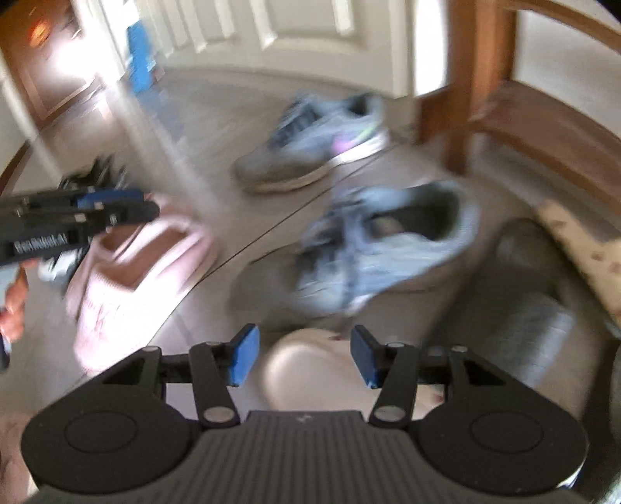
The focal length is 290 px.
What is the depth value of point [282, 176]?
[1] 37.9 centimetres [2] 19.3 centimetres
[1]

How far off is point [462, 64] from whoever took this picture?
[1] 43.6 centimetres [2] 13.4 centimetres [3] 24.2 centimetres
[3]

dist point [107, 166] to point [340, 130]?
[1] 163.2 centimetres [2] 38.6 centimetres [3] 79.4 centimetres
[2]

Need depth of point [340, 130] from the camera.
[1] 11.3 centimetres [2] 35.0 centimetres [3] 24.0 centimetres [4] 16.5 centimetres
[2]

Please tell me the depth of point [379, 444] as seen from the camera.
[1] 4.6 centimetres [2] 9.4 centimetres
[1]

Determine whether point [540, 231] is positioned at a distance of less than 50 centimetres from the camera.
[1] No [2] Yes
[2]

